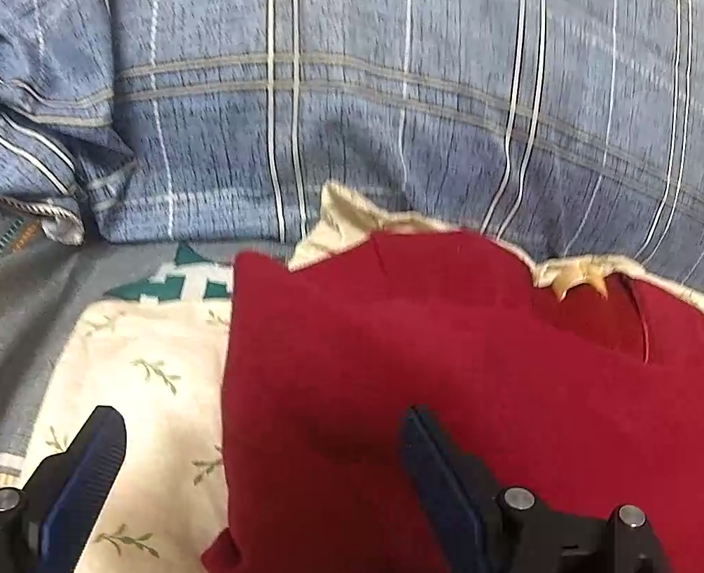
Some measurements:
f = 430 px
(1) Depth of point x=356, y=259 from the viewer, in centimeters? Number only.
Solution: 21.1
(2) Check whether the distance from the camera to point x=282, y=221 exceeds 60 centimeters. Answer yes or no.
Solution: no
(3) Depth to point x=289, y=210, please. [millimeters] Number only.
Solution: 262
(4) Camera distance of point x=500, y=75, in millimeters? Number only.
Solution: 220
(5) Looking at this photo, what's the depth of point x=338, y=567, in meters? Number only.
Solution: 0.107
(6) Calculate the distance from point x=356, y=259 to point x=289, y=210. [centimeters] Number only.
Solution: 7.3
